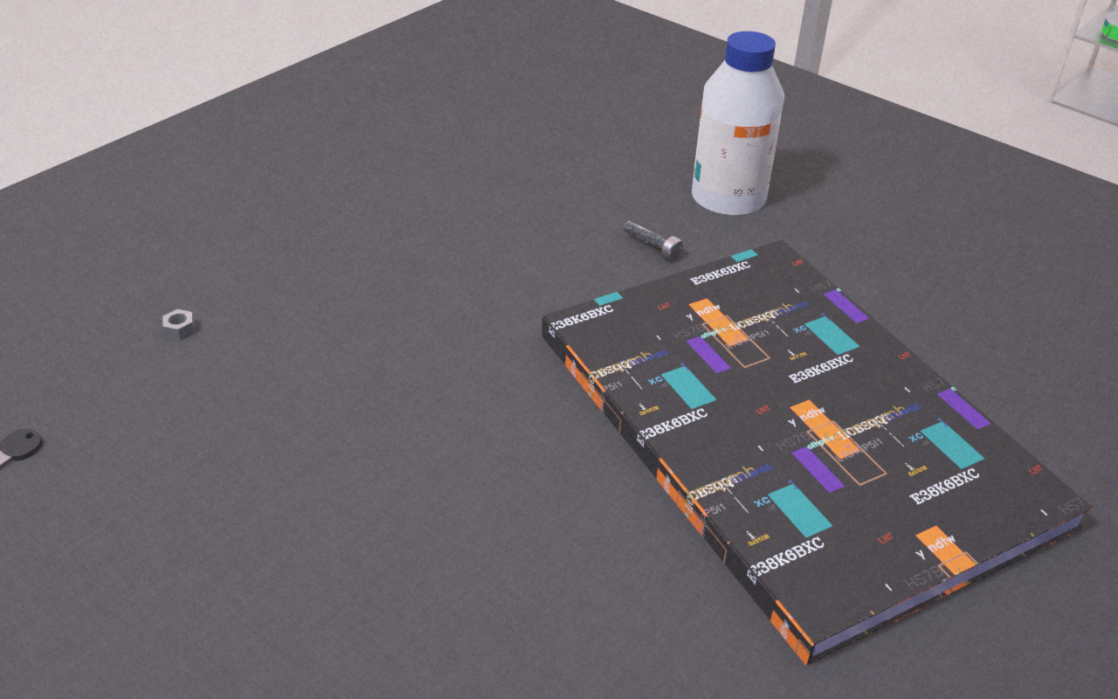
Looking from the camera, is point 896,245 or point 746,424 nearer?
point 746,424

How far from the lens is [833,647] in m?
0.494

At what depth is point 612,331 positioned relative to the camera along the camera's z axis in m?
0.631

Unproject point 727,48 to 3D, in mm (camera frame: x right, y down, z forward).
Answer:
(104, -187, 699)

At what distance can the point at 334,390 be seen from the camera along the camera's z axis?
61.2 centimetres

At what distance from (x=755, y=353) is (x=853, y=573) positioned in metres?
0.152

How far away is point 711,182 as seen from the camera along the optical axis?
74.2 centimetres

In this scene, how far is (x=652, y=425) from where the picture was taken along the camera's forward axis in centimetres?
57.5

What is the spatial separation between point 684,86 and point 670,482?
0.433 meters

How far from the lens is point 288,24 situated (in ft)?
8.178

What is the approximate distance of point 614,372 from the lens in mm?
605

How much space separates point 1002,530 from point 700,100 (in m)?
0.451

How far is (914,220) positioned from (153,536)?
20.19 inches

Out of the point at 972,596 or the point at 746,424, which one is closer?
the point at 972,596

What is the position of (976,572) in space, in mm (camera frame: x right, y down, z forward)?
(194, 104, 524)

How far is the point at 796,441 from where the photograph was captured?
56.9 centimetres

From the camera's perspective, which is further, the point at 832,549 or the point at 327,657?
the point at 832,549
